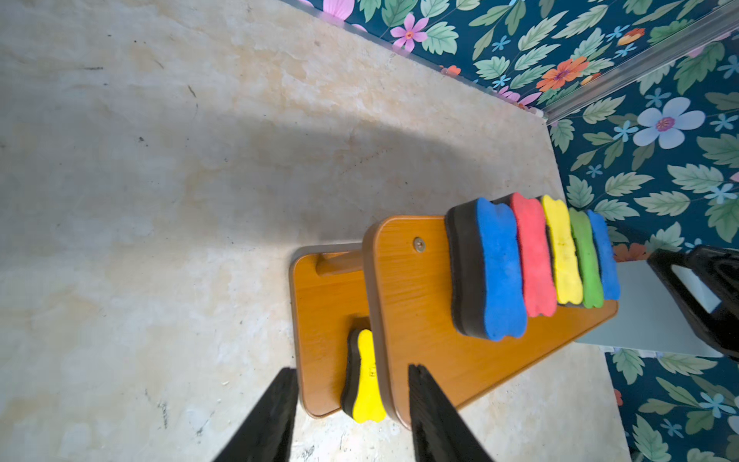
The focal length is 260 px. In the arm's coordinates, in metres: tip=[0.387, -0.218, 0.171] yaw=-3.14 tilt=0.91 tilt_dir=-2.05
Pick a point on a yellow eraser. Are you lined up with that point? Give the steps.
Yellow eraser: pixel (568, 283)
Where the gripper would land if lowered straight down: (266, 345)
Error right in the image ≈ 0.158 m
Error up in the image ≈ 0.041 m
Image right, in the arm's axes = (cos(yaw), sin(yaw)) = (cos(-3.14), sin(-3.14)) = (-1.000, -0.002)
Image up, in the arm's axes = (-sin(yaw), cos(yaw)) = (0.002, -1.000)
Move = error right * image right + error up * image up = 0.158 * (-1.000, -0.002) + 0.041 * (0.002, -1.000) = (-0.158, -0.041) m
Target = tip + move = (0.387, -0.218) + (-0.158, -0.041) = (0.229, -0.259) m
Distance to move = sqrt((-0.158)^2 + (-0.041)^2) = 0.163 m
Lined up (within 0.02 m)? 0.163 >= 0.02, so no
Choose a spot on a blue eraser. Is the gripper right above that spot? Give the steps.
Blue eraser: pixel (609, 276)
Where the gripper would land if lowered straight down: (266, 345)
Error right in the image ≈ 0.239 m
Error up in the image ≈ 0.051 m
Image right, in the arm's axes = (cos(yaw), sin(yaw)) = (cos(-3.14), sin(-3.14)) = (-1.000, -0.002)
Image up, in the arm's axes = (-sin(yaw), cos(yaw)) = (0.002, -1.000)
Move = error right * image right + error up * image up = 0.239 * (-1.000, -0.002) + 0.051 * (0.002, -1.000) = (-0.239, -0.051) m
Target = tip + move = (0.387, -0.218) + (-0.239, -0.051) = (0.148, -0.269) m
Distance to move = sqrt((-0.239)^2 + (-0.051)^2) = 0.244 m
Lined up (within 0.02 m)? 0.244 >= 0.02, so no
